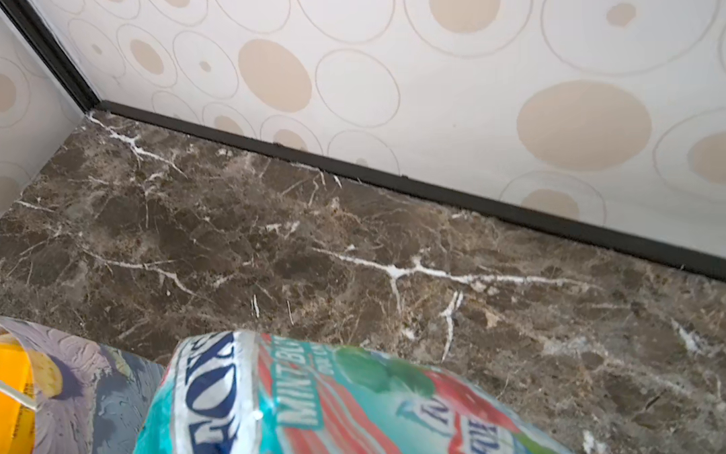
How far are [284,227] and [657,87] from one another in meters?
0.374

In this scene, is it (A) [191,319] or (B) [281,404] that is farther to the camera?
(A) [191,319]

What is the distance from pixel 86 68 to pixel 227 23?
0.376 metres

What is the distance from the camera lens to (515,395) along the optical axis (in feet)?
1.437

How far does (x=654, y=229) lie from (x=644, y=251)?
0.024 meters

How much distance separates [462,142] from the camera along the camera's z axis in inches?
20.80

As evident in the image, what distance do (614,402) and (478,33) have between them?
0.317 meters

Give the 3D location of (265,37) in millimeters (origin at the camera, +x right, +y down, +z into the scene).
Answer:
(-116, -206, 511)

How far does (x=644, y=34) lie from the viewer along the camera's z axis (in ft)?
1.224

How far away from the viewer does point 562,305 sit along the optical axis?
47.8cm

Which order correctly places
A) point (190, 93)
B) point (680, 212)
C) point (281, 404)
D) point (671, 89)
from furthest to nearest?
1. point (190, 93)
2. point (680, 212)
3. point (671, 89)
4. point (281, 404)

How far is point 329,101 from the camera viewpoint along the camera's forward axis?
55.5 centimetres

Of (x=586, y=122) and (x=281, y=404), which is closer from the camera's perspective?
(x=281, y=404)

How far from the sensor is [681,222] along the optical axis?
501mm

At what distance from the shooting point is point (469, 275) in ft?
1.644

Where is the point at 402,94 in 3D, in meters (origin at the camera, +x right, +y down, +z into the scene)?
(0.038, -0.135, 0.506)

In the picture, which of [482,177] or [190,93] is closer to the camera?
[482,177]

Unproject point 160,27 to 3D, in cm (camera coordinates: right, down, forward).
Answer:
(-27.0, -25.0, 56.0)

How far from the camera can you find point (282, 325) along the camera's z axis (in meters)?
0.491

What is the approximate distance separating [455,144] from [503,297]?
16.5 cm

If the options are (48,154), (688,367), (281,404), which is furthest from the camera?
(48,154)

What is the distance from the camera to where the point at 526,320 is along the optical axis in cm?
47.2

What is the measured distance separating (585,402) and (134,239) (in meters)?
0.535
